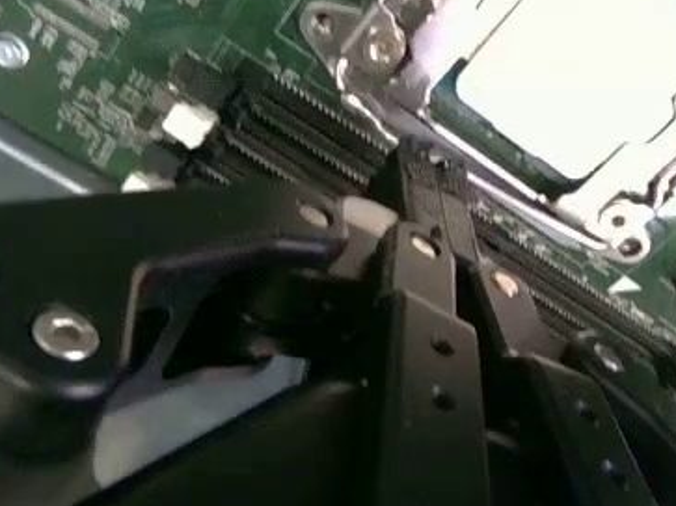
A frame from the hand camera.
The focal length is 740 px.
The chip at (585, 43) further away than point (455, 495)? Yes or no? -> Yes.
